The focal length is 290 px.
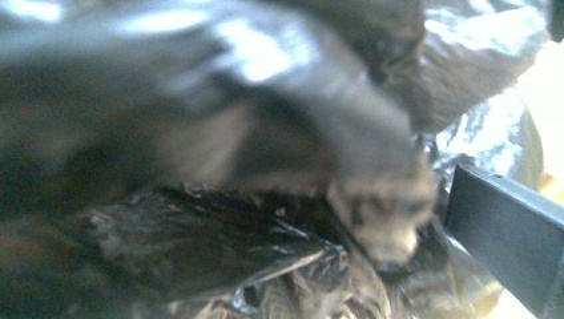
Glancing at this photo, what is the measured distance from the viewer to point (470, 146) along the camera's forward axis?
97 millimetres

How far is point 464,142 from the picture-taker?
0.321 feet

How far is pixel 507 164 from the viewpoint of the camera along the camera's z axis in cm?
9.4

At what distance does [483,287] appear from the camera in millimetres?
85
